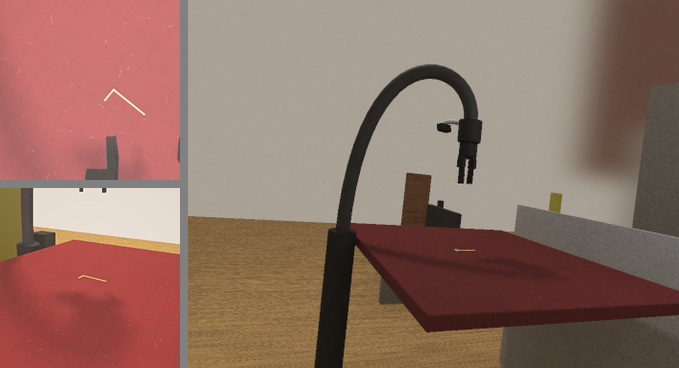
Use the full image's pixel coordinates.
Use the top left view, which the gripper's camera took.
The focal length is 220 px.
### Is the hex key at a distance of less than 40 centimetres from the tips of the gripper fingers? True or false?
True

